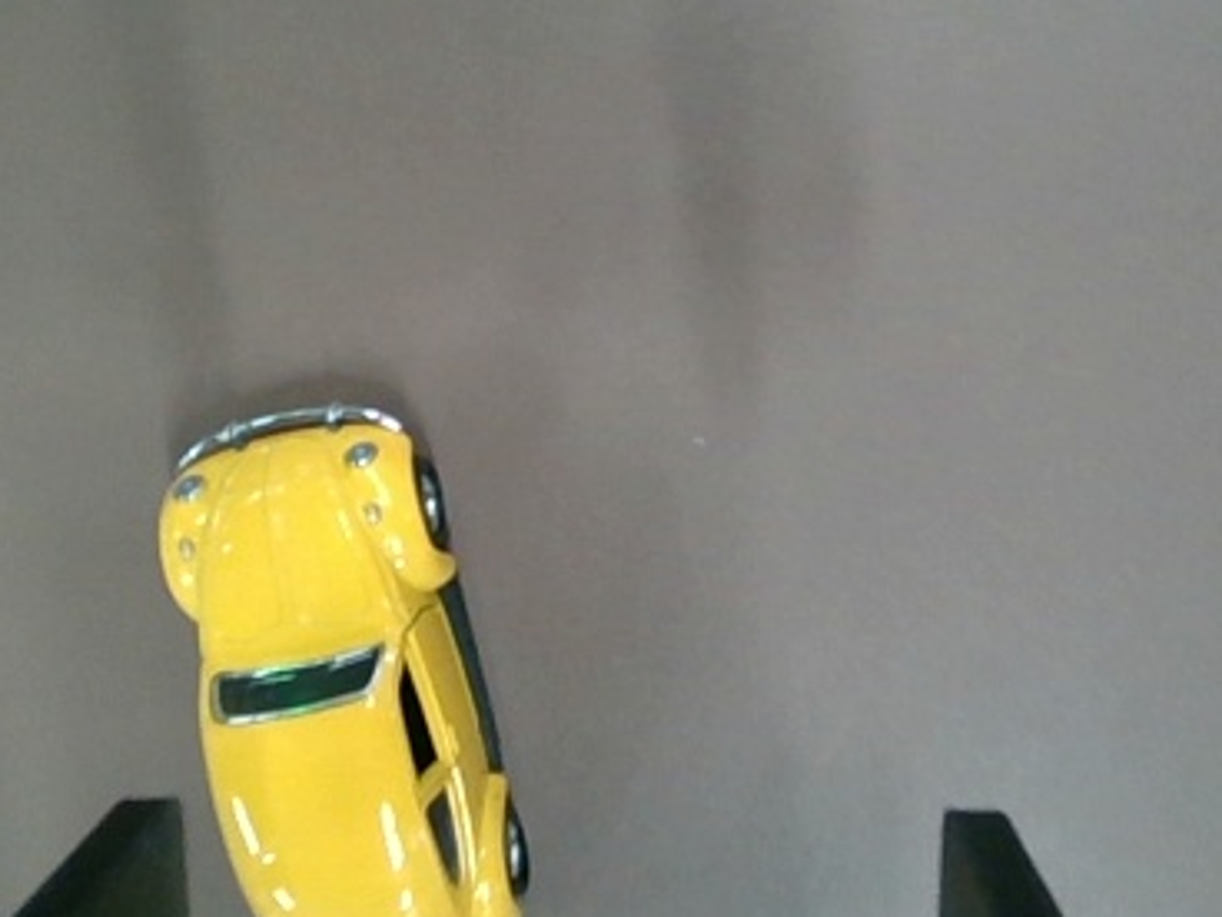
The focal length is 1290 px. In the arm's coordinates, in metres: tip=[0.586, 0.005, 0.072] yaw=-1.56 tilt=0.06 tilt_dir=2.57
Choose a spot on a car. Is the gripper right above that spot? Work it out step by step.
Car: pixel (337, 712)
Spot straight below the gripper: (609, 624)
Offset right in the picture ≈ -0.042 m
Offset up in the picture ≈ -0.003 m
Picture right, in the arm's axes = (cos(yaw), sin(yaw)) = (cos(-1.56), sin(-1.56)) = (0.011, -1.000)
Picture up, in the arm's axes = (-sin(yaw), cos(yaw)) = (1.000, 0.011)
Move = offset right × picture right + offset up × picture up = -0.042 × (0.011, -1.000) + (-0.003) × (1.000, 0.011) = (-0.003, 0.042) m
Goal = tip + move = (0.586, 0.005) + (-0.003, 0.042) = (0.583, 0.047) m
Distance to move = √((-0.003)² + 0.042²) = 0.042 m
Lined up (within 0.02 m)? 0.042 ≥ 0.02, so no
